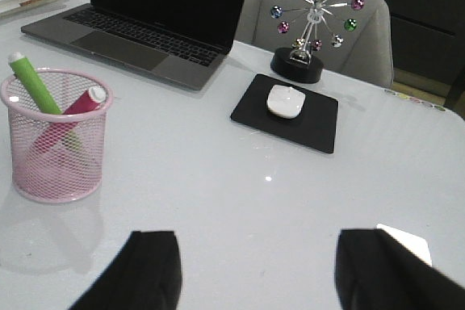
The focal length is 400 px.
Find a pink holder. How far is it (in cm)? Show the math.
Location: (61, 173)
Edges: (52, 70), (72, 200)
Apparent size = √((72 − 52)² + (200 − 70)²) = 132 px
True size ≈ 12.6 cm
Depth = focal length × true size / apparent size = 400 × 12.6 / 132 = 38.2 cm
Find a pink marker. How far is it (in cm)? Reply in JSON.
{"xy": [94, 96], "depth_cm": 32.9}
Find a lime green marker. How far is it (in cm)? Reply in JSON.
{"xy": [20, 64], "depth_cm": 34.7}
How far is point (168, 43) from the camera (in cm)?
73.9
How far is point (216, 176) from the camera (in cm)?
47.2
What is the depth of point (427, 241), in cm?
47.5
